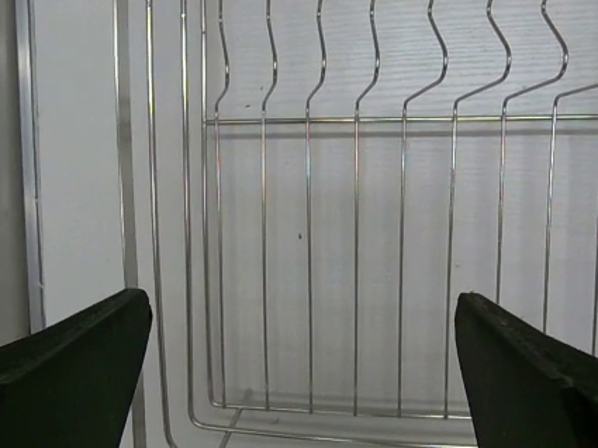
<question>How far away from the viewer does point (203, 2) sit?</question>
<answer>That's 15.1 in.</answer>
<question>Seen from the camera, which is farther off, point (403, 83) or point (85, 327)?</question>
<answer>My answer is point (403, 83).</answer>
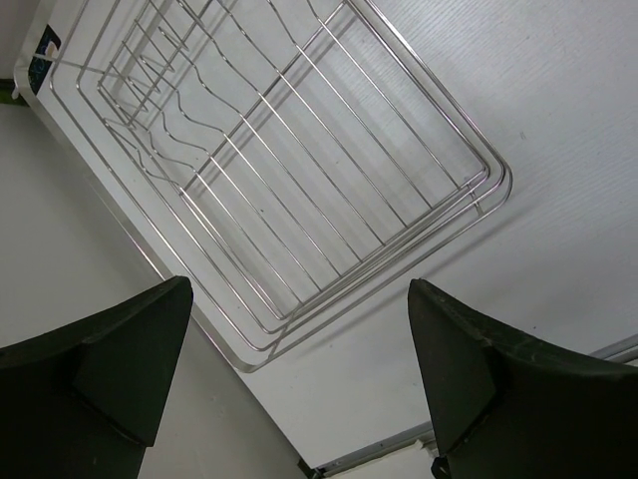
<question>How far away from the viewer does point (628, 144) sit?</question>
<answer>That's 12.2 in.</answer>
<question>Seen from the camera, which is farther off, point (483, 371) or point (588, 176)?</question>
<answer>My answer is point (588, 176).</answer>
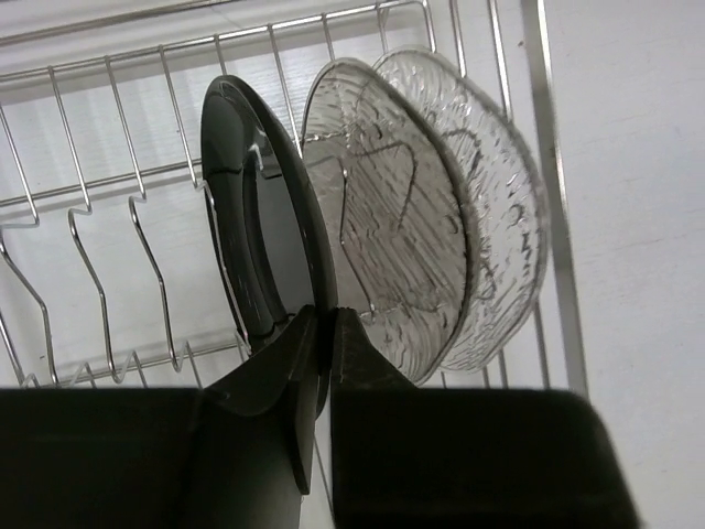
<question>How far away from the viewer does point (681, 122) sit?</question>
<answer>That's 11.3 in.</answer>
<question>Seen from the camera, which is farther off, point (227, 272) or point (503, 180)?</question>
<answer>My answer is point (227, 272).</answer>
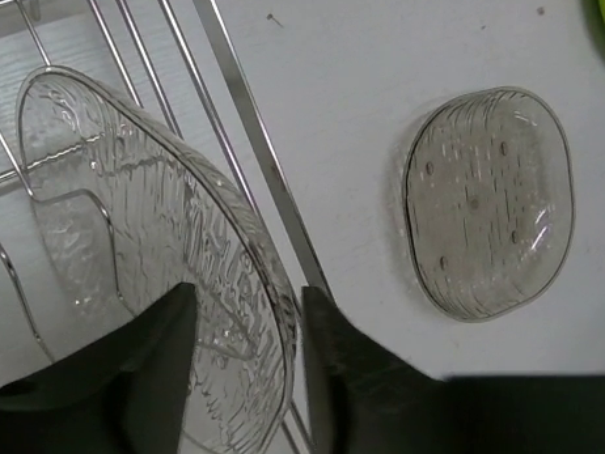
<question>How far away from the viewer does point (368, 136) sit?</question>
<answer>That's 12.2 in.</answer>
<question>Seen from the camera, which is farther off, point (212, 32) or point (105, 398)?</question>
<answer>My answer is point (212, 32).</answer>
